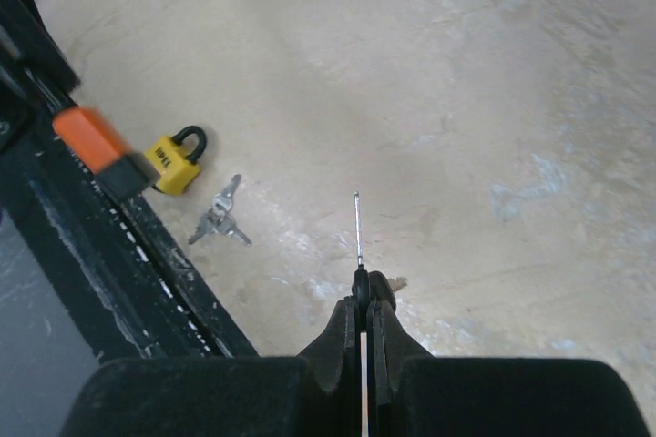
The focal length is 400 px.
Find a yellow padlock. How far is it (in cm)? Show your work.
Position in the image: (172, 159)
Opposite edges: (170, 136), (188, 183)
Apparent span = sqrt((188 - 170)**2 + (183 - 136)**2) = 50 px
Physical span ~ 4.6 cm
Distance = focal length * physical span / apparent span = 400 * 4.6 / 50 = 36.8 cm
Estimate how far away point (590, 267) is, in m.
0.286
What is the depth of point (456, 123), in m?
0.314
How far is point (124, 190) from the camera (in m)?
0.172
